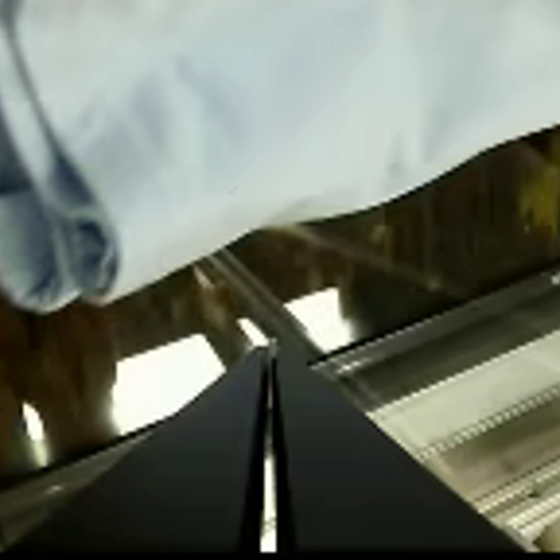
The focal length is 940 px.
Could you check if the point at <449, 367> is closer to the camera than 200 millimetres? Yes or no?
No.
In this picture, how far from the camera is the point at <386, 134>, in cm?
Roughly 34.1 centimetres.
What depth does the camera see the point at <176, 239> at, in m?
Roughly 0.309 metres.
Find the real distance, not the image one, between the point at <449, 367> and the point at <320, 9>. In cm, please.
Roughly 18.7 centimetres.
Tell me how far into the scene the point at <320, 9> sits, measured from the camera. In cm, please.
Roughly 30.3 centimetres.
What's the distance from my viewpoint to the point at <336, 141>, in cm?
Roughly 33.0 centimetres.
